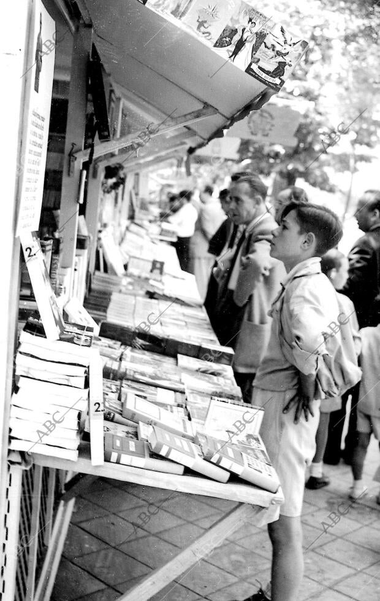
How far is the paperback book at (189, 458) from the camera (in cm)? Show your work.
Endpoints: (148, 436), (230, 474)
Actual size ≈ 27.0 cm
Size in the image = √((230 − 148)² + (474 − 436)²) = 90 px
Focal length ≈ 620 px
Distance = focal length × actual size ÷ size in the image = 620 × 27.0 ÷ 90 = 186.0 cm
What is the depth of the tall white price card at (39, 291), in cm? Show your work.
Endpoints: (25, 231), (57, 339)
Actual size ≈ 31.1 cm
Size in the image = √((57 − 25)² + (339 − 231)²) = 113 px
Distance = focal length × actual size ÷ size in the image = 620 × 31.1 ÷ 113 = 170.6 cm
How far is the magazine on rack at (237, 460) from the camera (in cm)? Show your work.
Endpoints: (196, 442), (277, 476)
Actual size ≈ 27.4 cm
Size in the image = √((277 − 196)² + (476 − 442)²) = 88 px
Distance = focal length × actual size ÷ size in the image = 620 × 27.4 ÷ 88 = 193.0 cm
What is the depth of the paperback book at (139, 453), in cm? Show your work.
Endpoints: (104, 446), (183, 466)
Actual size ≈ 24.4 cm
Size in the image = √((183 − 104)² + (466 − 446)²) = 81 px
Distance = focal length × actual size ÷ size in the image = 620 × 24.4 ÷ 81 = 186.8 cm
